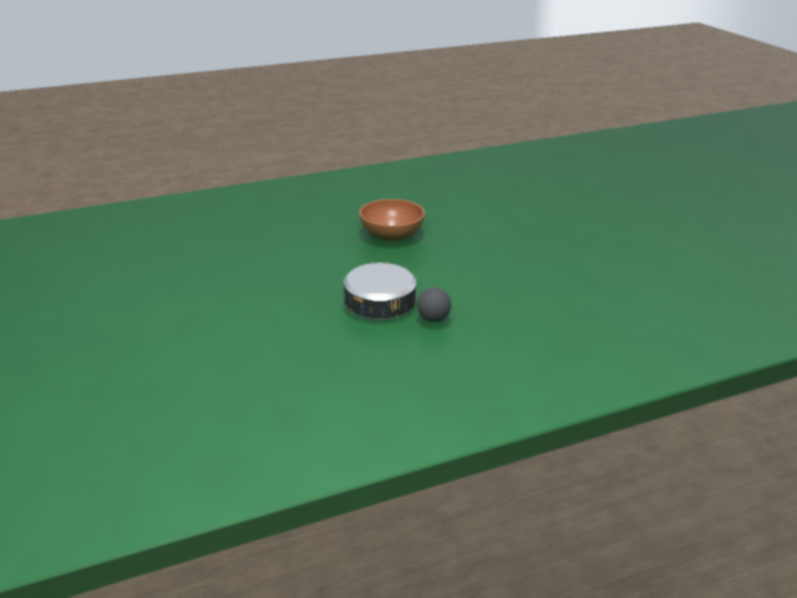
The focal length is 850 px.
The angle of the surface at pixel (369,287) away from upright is 89 degrees.
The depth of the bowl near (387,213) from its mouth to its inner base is 3.2 cm.
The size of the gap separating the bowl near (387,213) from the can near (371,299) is 10.3 cm.
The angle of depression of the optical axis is 30 degrees.
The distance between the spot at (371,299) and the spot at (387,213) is 26.7 cm.
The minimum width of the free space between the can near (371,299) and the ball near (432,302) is 0.9 cm.
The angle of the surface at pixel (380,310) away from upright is 0 degrees.
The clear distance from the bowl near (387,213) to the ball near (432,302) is 16.5 cm.
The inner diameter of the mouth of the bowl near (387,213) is 8.4 cm.
